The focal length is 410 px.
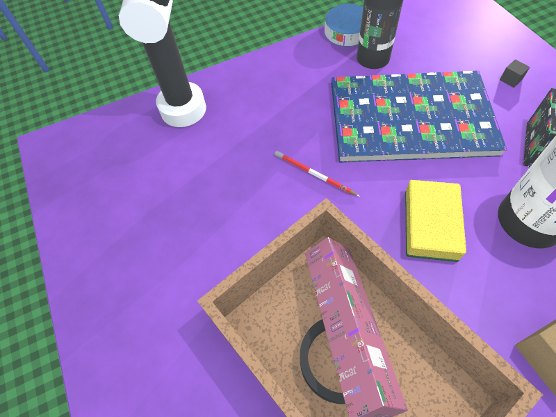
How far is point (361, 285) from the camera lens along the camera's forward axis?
486mm

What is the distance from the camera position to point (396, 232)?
1.876 ft

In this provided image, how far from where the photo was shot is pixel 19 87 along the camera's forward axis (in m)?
1.877

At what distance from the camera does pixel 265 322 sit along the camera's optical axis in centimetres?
51.7

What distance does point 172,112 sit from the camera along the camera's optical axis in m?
0.660

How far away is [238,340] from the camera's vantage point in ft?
1.433

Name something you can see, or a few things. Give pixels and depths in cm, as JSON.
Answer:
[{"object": "can", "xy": [344, 24], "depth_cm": 74.3}, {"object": "pencil", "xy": [315, 173], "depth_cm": 61.9}, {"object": "box", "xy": [541, 128], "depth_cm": 58.3}, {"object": "sponge", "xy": [434, 221], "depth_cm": 54.2}]

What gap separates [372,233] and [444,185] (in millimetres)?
119

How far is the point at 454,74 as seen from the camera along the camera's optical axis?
0.693m

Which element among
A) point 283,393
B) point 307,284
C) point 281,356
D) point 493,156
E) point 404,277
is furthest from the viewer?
point 493,156

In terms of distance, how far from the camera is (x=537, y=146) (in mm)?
578

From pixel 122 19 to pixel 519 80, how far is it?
622 mm

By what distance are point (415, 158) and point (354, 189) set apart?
11.1cm

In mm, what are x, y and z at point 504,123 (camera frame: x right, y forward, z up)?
(361, 656, 136)

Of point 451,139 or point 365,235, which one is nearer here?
point 365,235

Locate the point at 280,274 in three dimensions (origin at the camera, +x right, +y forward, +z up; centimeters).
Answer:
(0.3, 54.7, -8.7)

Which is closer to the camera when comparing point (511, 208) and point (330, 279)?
point (330, 279)

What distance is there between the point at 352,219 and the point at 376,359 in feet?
0.732
